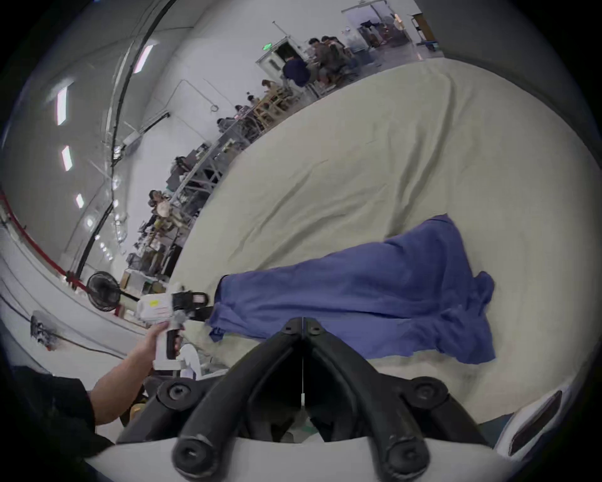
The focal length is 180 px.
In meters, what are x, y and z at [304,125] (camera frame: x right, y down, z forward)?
(0.020, -0.603, 0.802)

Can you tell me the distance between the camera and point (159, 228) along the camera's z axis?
3131mm

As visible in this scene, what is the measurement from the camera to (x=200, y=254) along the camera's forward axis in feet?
2.53

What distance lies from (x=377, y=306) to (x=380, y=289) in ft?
0.07

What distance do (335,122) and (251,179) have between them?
45.8 cm

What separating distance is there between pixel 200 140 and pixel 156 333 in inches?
379.74

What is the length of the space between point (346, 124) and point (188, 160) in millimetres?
2797

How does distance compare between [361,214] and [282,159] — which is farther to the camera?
[282,159]

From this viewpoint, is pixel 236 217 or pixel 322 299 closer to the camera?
pixel 322 299

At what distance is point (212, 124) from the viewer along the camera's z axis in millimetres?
6279

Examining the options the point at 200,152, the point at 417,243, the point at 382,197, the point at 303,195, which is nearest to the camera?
the point at 417,243

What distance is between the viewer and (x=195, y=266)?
29.00 inches

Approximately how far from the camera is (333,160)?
459 millimetres

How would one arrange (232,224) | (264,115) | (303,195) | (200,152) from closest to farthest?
(303,195) → (232,224) → (200,152) → (264,115)

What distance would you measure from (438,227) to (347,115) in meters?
0.62

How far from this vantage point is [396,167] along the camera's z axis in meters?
0.31

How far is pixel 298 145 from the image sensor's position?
2.217ft

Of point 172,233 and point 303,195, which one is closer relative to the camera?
point 303,195

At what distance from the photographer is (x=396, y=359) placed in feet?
0.55

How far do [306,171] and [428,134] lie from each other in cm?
35.6

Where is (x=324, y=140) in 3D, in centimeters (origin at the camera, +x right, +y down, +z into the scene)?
(8.2, -35.7, 56.3)

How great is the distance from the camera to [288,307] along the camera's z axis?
0.905 feet

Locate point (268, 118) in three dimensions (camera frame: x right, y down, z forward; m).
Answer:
(-0.900, -3.426, 4.188)
